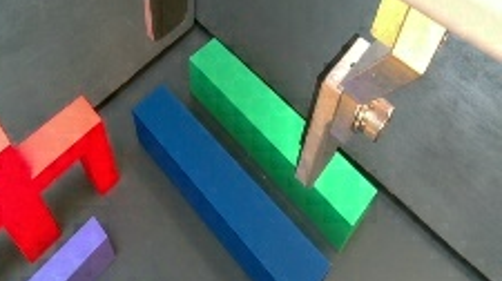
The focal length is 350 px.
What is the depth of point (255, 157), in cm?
34.5
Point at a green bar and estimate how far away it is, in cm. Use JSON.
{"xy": [268, 128], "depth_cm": 31.9}
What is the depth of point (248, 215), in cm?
27.8
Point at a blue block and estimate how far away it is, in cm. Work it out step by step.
Position in the image: (286, 268)
Opposite edges: (205, 223), (254, 183)
Apparent span = √((254 − 205)² + (223 − 183)²) = 63 px
True span ≈ 5.1 cm
Depth = focal length × true span / apparent span = 350 × 5.1 / 63 = 28.3 cm
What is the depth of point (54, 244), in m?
0.308
